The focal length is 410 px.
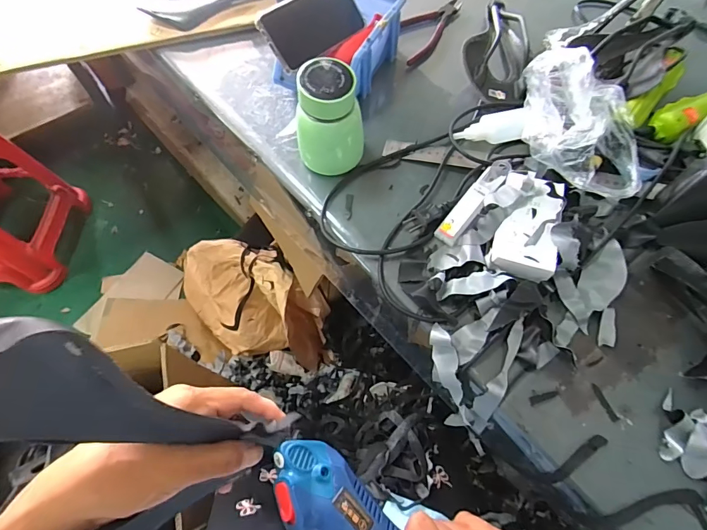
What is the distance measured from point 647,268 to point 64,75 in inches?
76.69

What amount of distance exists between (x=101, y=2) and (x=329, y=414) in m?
1.120

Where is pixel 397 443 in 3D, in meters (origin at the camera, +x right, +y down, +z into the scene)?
(0.060, 0.245, 0.559)

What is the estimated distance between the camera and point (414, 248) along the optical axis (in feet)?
1.583

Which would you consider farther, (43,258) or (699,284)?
(43,258)

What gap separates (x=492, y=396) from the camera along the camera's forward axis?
41.1cm

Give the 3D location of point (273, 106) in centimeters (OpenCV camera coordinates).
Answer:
(-11.4, -22.5, 57.9)

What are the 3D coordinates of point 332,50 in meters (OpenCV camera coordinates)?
(-0.030, -0.304, 0.577)

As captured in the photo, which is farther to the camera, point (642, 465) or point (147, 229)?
point (147, 229)

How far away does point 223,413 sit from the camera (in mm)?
264

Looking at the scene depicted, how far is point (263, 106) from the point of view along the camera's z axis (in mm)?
581

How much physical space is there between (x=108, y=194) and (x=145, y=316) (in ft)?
1.859

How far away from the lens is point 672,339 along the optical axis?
43.5cm

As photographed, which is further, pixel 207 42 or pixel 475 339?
pixel 207 42

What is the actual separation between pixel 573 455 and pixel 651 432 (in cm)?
8.1

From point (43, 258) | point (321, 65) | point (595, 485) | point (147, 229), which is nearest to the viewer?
point (595, 485)

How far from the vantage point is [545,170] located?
1.626 ft

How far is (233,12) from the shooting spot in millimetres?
645

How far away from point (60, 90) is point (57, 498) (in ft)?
6.033

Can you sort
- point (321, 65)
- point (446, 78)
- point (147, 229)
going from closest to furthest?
point (321, 65)
point (446, 78)
point (147, 229)

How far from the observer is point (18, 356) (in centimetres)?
18.3

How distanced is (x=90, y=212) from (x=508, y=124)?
5.086 feet

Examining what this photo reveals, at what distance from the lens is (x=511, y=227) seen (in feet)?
1.499
